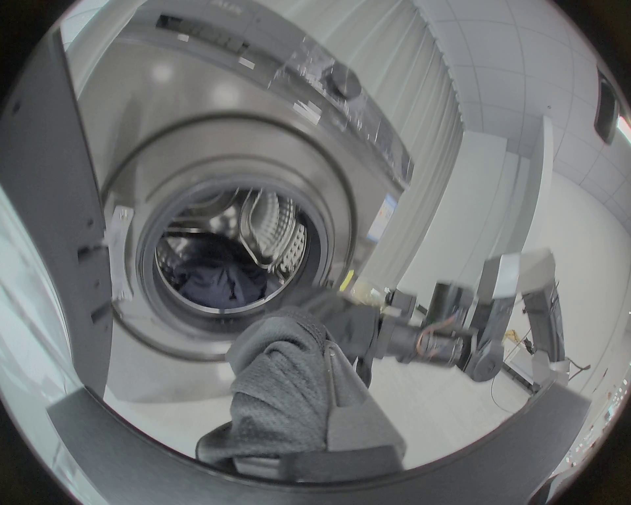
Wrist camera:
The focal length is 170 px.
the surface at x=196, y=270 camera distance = 38.8 cm
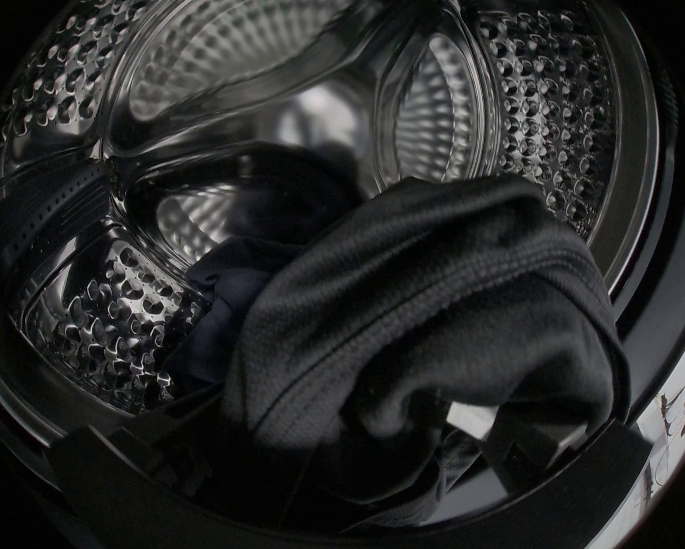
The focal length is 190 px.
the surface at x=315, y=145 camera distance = 15.6 cm
